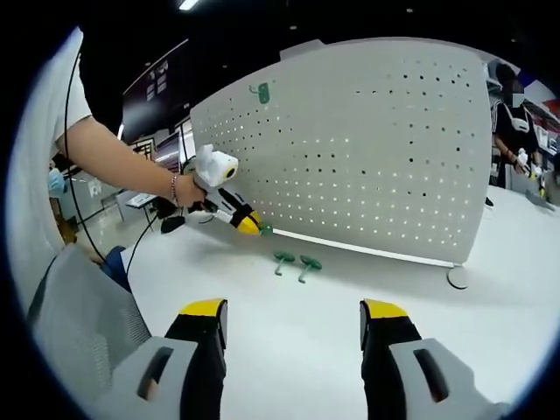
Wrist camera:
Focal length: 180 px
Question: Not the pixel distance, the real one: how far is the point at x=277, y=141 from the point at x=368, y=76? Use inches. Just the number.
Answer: 8.2

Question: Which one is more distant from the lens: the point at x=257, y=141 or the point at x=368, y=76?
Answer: point at x=257, y=141

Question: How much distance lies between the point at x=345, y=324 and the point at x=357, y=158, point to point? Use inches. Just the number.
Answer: 9.6

